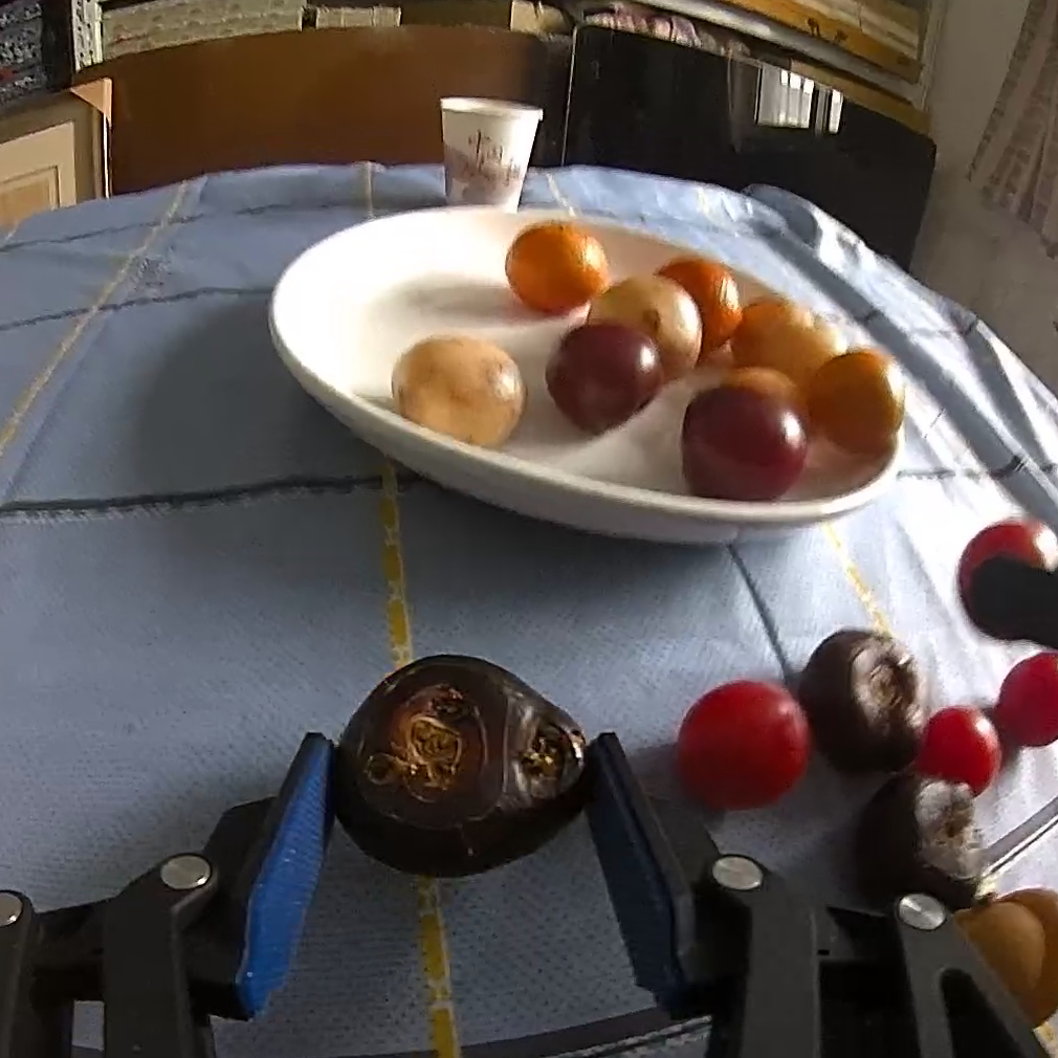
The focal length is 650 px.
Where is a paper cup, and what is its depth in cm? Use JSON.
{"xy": [487, 152], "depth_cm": 36.9}
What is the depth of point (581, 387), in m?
0.20
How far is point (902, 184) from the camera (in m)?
1.03
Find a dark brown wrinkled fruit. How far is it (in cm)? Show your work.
Location: (457, 771)
Edges: (361, 705), (546, 841)
Size in pixels = sqrt((546 - 361)^2 + (841 - 705)^2) = 230 px
Real size: about 4.3 cm
Distance from the camera = focal length * real size / size in pixels = 650 * 4.3 / 230 = 12.2 cm
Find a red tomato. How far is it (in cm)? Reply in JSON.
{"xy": [743, 745], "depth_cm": 12.7}
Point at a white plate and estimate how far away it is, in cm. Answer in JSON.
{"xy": [362, 300], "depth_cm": 26.2}
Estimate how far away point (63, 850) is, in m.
0.12
